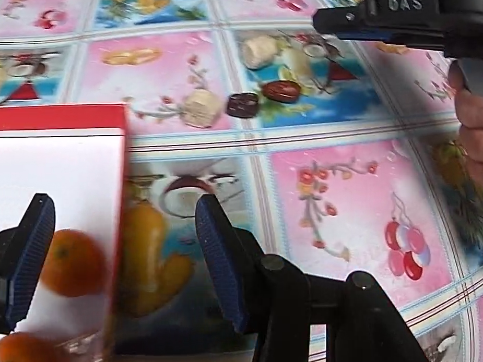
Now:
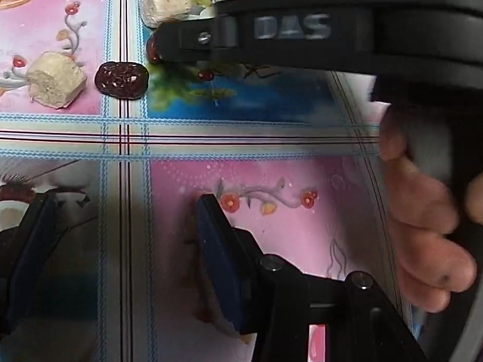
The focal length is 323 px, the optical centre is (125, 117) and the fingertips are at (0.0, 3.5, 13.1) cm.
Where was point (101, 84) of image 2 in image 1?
[231, 108]
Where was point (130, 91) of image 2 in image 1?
[251, 111]
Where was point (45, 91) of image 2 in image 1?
[196, 116]
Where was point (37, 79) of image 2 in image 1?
[192, 108]
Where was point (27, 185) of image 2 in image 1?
[195, 176]
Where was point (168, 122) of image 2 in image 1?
[276, 129]
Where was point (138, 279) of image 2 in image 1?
[275, 224]
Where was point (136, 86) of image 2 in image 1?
[254, 107]
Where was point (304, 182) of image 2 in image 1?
[367, 158]
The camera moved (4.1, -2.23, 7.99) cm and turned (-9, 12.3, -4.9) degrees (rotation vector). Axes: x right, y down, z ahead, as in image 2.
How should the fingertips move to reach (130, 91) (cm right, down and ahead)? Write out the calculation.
Match in image 1: (251, 111)
Lens distortion: too large to triangulate
Depth by eye: about 15.7 cm
Right of the camera = (x - centre x) * depth / focal length = (130 - 125) * 15.7 / 323 = 0.2 cm
Down from the camera = (y - centre y) * depth / focal length = (91 - 117) * 15.7 / 323 = -1.3 cm
Offset = (right, down, depth) - fingertips = (0.2, -1.3, 15.7) - (0.0, 3.5, 13.1) = (0.2, -4.8, 2.6) cm
Between the fingers? no
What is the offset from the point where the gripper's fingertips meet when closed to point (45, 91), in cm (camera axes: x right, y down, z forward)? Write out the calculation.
Match in image 1: (196, 116)
Lens distortion: small
With the camera's turn undone = (196, 116) rotated by (9, -12.3, 4.9) degrees = (128, 68)
Parallax in x = 128 - 45 = 83 px
Pixels from centre = 128 - 125 = 3 px
Depth = (focal length * move right - pixels from centre * move ahead) / parallax = (323 * 4.1 - 3 * 7.99) / 83 = (1324.3 - 23.97) / 83 = 1300.33 / 83 = 15.7 cm
Right of the camera = (x - centre x) * depth / focal length = (45 - 125) * 15.7 / 323 = -3.9 cm
Down from the camera = (y - centre y) * depth / focal length = (91 - 117) * 15.7 / 323 = -1.3 cm
Offset = (right, down, depth) - fingertips = (-3.9, -1.3, 15.7) - (0.0, 3.5, 13.1) = (-3.9, -4.8, 2.6) cm
Between the fingers? no
